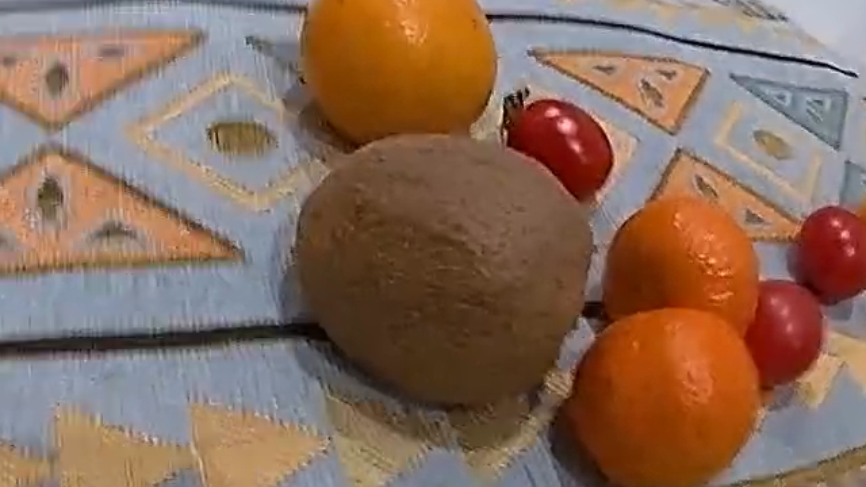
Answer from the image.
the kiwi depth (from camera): 0.154 m
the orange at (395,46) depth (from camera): 0.203 m
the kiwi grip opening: 0.057 m
